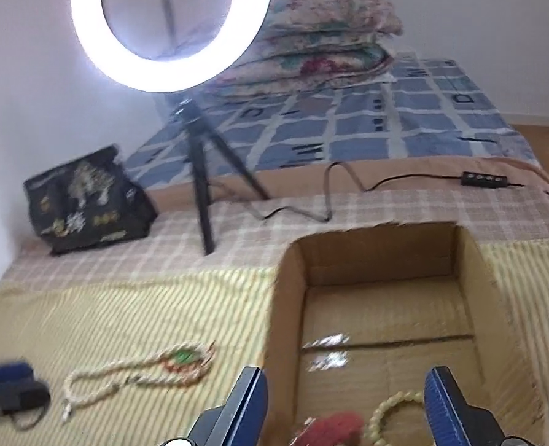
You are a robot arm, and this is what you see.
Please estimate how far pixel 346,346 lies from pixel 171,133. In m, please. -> 1.006
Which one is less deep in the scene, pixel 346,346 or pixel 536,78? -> pixel 346,346
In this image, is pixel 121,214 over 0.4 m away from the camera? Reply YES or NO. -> YES.
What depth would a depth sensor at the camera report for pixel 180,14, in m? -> 0.391
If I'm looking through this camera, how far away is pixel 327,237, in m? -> 0.355
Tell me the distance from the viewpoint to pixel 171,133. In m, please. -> 1.148
